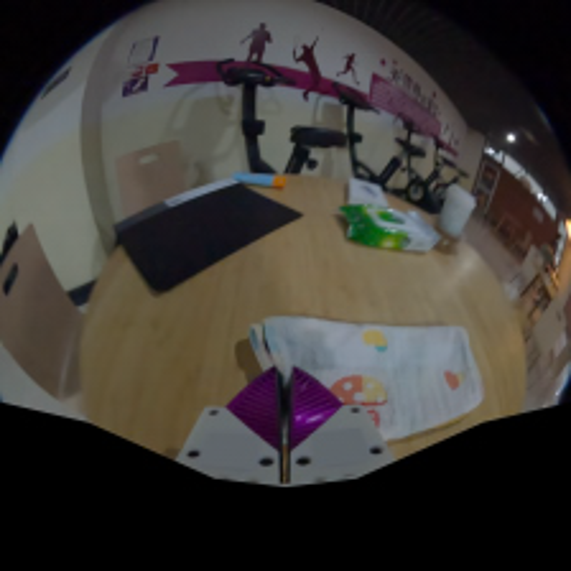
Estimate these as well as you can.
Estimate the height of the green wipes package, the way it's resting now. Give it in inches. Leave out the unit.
1.8

